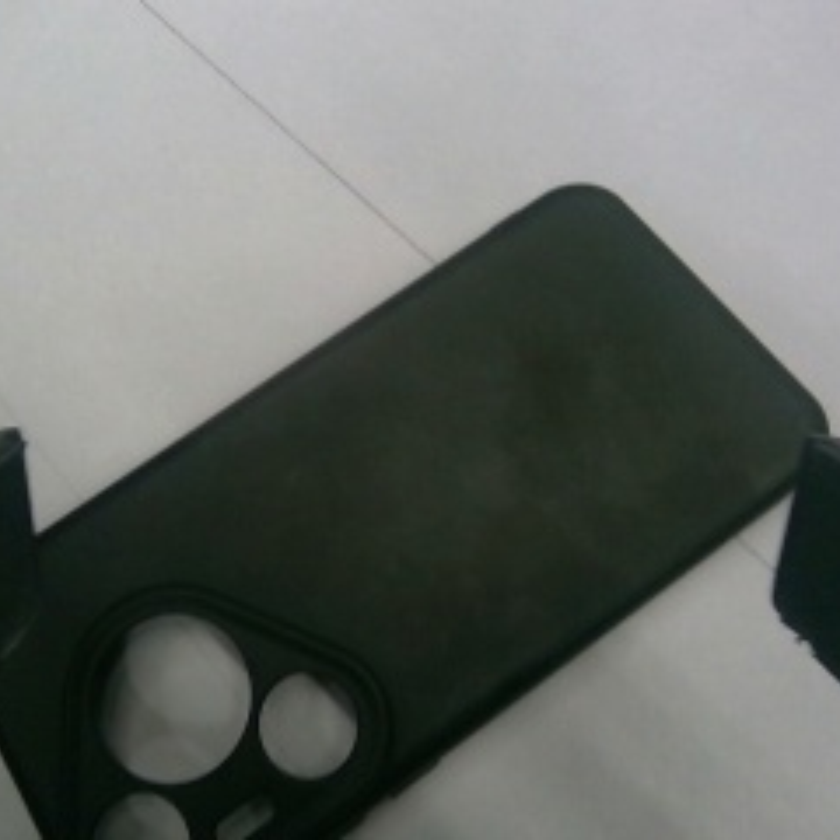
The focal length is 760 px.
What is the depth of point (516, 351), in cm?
15.3
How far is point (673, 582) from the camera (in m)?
0.142
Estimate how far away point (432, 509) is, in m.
0.145
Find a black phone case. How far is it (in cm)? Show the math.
Location: (428, 512)
Edges: (26, 799), (725, 310)
Size in pixels = √((725 − 26)² + (799 − 310)²) = 853 px
Physical size ≈ 16.2 cm
Distance from the camera = focal length × physical size ÷ size in pixels = 760 × 16.2 ÷ 853 = 14.4 cm
